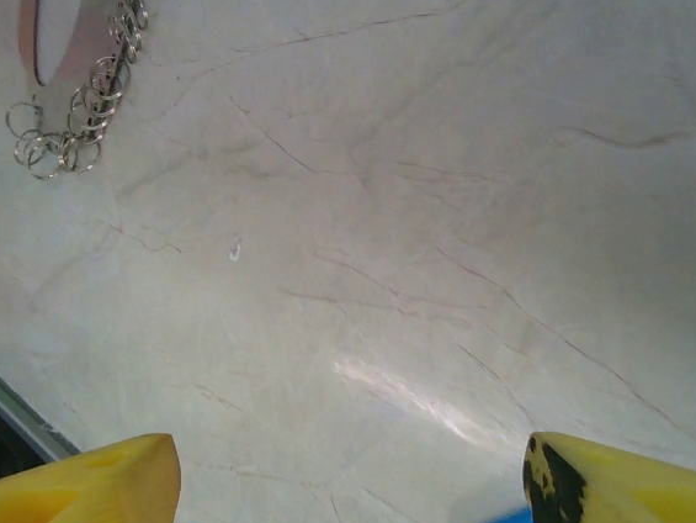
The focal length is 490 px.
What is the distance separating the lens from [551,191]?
14.2 cm

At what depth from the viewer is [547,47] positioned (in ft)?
0.462

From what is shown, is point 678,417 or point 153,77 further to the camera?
point 153,77

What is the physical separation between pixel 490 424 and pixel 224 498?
14.2 centimetres

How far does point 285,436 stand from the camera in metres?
0.205

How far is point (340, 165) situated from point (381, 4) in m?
0.057

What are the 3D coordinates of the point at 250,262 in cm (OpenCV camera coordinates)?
(-4.2, 0.0, 21.0)

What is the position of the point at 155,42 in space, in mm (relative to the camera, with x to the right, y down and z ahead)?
(-94, -107, 236)

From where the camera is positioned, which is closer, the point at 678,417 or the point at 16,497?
the point at 16,497

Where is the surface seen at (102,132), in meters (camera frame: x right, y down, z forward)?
(-0.135, -0.071, 0.266)

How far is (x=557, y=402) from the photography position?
144 millimetres

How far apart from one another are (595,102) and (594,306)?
57mm

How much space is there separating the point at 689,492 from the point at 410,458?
11.4 cm

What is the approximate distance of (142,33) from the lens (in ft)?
0.794

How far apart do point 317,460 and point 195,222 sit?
0.396 feet

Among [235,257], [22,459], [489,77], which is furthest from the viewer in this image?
[22,459]

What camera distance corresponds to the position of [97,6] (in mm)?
261

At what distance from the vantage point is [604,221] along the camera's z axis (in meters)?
0.135

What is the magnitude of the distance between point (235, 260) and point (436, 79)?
0.113m

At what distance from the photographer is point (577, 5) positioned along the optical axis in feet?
0.447

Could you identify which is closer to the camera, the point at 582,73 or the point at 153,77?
the point at 582,73

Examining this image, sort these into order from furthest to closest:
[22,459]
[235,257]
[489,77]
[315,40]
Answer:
1. [22,459]
2. [235,257]
3. [315,40]
4. [489,77]

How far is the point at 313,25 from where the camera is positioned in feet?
0.607
